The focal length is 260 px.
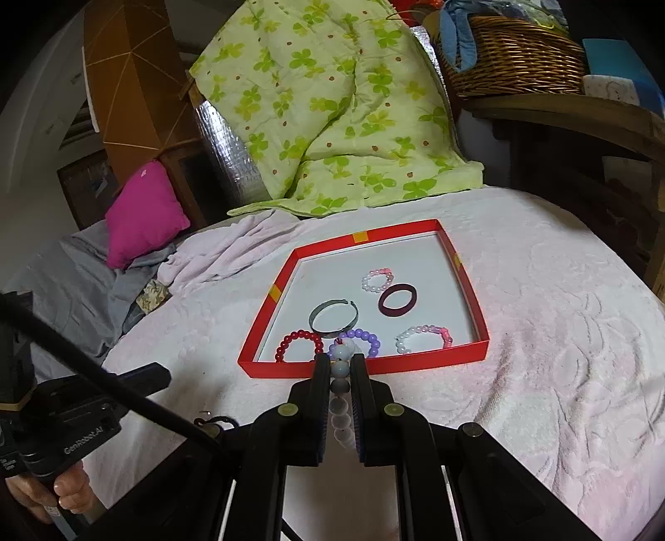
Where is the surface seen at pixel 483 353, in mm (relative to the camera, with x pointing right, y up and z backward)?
(137, -56, -207)

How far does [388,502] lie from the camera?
14.3cm

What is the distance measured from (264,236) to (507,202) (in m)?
0.585

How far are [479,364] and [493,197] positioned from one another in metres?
0.460

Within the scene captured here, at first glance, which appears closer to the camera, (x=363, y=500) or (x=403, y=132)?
(x=363, y=500)

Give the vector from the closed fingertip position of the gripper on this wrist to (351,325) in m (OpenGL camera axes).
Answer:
(0.016, -0.001, -0.168)

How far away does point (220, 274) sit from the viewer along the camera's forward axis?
0.619 meters

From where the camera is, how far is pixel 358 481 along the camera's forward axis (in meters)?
0.164

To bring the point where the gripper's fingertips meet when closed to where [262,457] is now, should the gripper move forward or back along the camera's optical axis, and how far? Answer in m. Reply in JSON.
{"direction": "back", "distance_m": 0.073}

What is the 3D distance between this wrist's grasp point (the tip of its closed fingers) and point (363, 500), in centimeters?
12.6

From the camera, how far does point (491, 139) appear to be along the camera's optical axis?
2.422 ft

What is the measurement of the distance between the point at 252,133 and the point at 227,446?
3.421 feet

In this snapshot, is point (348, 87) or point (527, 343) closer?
point (527, 343)

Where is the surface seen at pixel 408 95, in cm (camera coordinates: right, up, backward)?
(24.8, 68.4, -66.3)

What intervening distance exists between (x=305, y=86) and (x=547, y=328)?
93.4cm

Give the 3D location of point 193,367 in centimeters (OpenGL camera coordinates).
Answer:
(-22.4, -11.5, -34.2)

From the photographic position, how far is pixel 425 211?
519mm

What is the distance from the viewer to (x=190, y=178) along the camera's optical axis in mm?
872

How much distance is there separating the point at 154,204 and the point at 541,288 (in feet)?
3.510

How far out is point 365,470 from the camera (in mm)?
170

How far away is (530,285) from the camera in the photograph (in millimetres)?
261

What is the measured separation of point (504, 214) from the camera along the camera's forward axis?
41.3 centimetres

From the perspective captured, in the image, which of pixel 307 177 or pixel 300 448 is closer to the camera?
pixel 300 448

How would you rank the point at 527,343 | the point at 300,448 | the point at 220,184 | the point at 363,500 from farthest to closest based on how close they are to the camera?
the point at 220,184 > the point at 527,343 > the point at 363,500 > the point at 300,448

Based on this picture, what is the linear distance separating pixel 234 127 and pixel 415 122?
68.8cm

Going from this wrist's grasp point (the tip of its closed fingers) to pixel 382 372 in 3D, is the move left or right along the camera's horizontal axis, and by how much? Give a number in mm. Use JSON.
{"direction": "right", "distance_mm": 43}

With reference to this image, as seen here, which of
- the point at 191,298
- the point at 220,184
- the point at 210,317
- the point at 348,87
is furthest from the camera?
the point at 220,184
